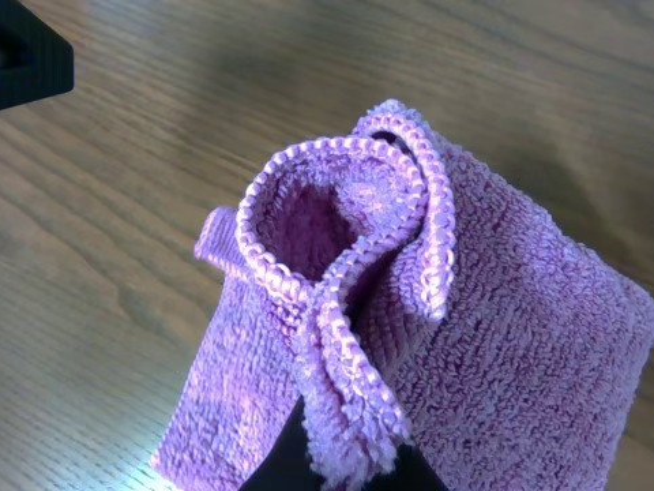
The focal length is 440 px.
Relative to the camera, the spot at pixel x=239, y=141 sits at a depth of 22.4 cm.
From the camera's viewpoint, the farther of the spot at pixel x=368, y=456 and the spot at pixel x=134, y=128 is the spot at pixel x=134, y=128.
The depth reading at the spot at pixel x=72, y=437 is 19.7 cm.
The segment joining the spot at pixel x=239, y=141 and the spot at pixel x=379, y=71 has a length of 8.0 cm.
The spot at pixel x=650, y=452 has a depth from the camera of 16.6 cm.
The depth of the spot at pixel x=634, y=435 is 16.8 cm.
